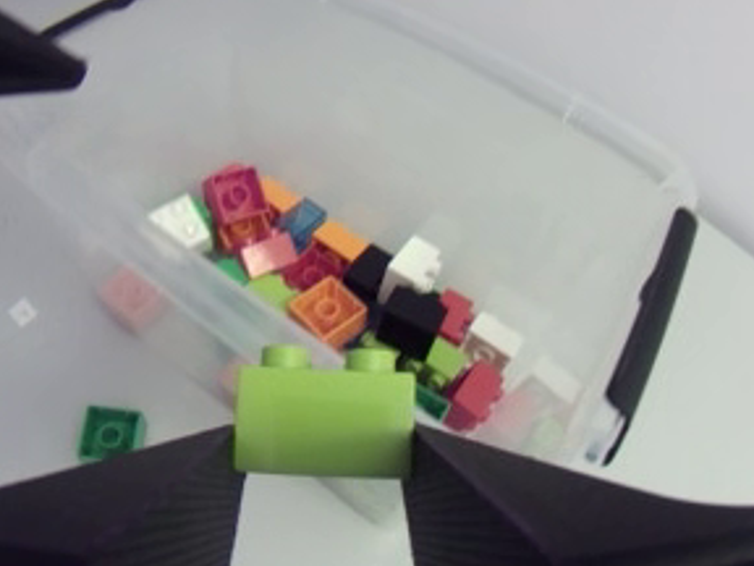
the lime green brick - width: 19 millimetres
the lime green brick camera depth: 102 millimetres
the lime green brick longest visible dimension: 31 millimetres
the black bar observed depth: 173 millimetres
